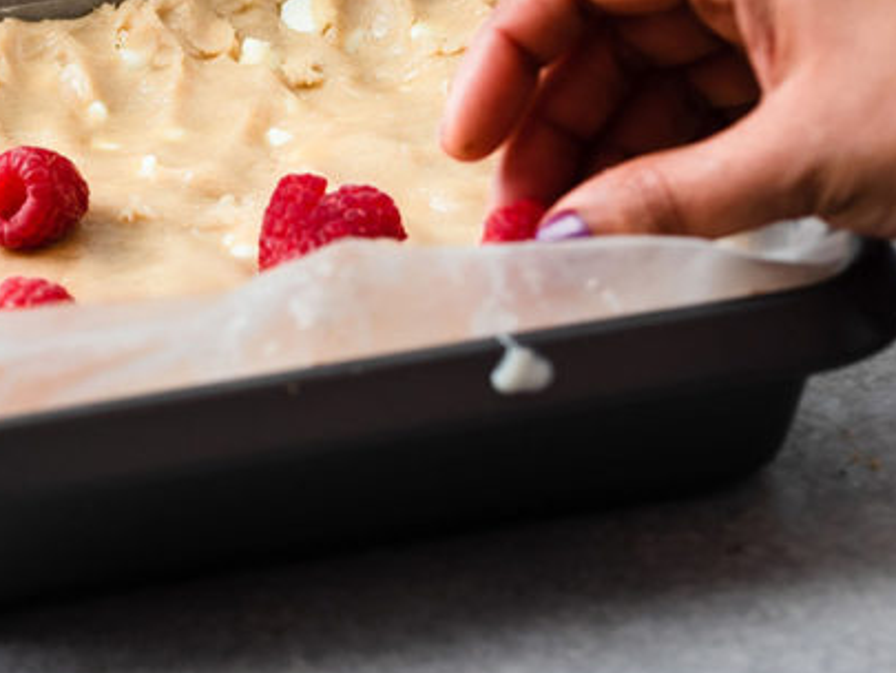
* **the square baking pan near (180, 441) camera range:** 64 centimeters
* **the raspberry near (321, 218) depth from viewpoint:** 71 centimeters
